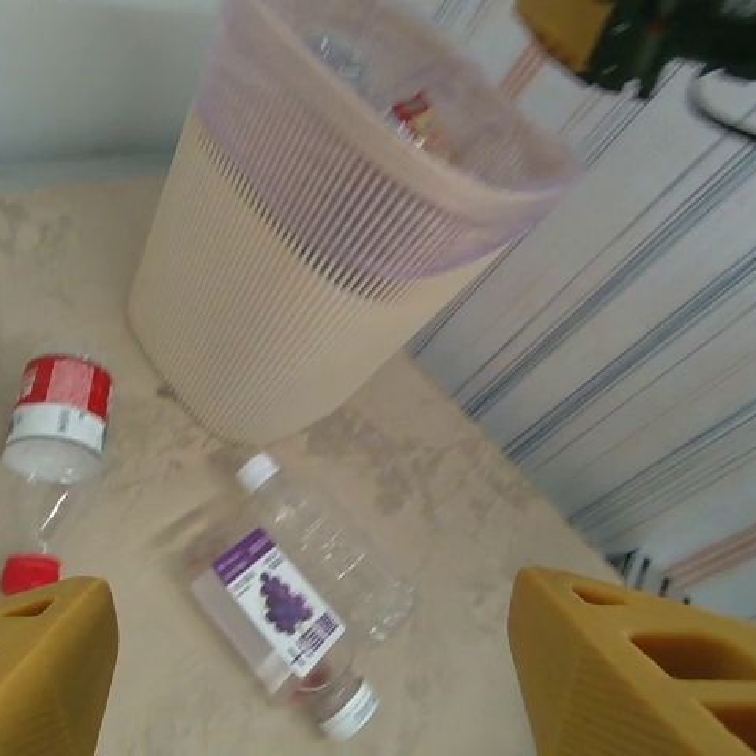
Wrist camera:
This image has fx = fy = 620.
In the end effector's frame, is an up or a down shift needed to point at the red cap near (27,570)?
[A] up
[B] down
[B] down
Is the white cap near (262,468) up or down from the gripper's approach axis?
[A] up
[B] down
[B] down
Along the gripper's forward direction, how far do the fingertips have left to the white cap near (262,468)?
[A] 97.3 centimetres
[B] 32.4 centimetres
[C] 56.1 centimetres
[B] 32.4 centimetres
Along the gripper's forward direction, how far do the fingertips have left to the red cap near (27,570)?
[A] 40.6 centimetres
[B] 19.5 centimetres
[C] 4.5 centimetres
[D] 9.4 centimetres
[B] 19.5 centimetres
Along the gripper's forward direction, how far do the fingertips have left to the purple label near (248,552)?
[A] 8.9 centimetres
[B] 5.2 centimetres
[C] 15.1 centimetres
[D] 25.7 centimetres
[D] 25.7 centimetres
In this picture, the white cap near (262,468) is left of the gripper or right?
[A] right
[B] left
[B] left
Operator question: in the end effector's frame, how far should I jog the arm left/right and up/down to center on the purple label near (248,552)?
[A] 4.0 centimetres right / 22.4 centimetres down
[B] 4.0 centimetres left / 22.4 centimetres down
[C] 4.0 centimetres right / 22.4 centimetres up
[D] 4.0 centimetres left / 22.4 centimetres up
[B] 4.0 centimetres left / 22.4 centimetres down
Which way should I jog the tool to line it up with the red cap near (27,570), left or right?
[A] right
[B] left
[B] left
